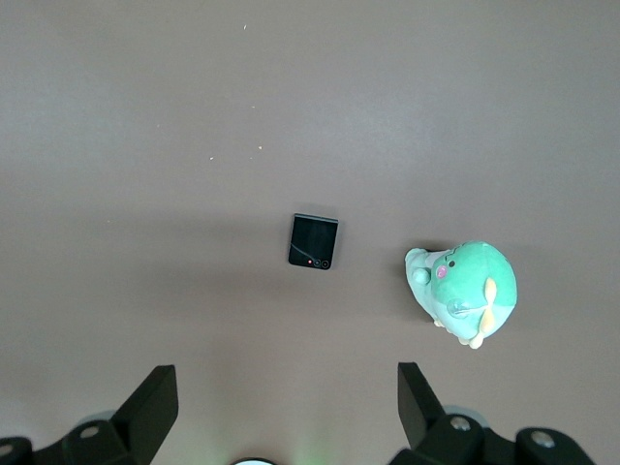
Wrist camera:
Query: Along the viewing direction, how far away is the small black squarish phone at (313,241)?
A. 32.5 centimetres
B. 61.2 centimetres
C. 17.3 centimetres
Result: B. 61.2 centimetres
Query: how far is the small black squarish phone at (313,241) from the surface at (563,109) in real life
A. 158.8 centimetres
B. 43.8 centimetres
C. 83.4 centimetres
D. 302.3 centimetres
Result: B. 43.8 centimetres
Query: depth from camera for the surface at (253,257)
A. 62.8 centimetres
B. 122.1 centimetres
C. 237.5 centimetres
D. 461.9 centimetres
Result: A. 62.8 centimetres
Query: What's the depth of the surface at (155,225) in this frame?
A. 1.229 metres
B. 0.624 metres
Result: B. 0.624 metres
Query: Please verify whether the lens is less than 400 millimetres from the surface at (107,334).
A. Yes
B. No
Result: B. No
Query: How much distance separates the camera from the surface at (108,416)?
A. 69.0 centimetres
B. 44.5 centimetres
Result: A. 69.0 centimetres
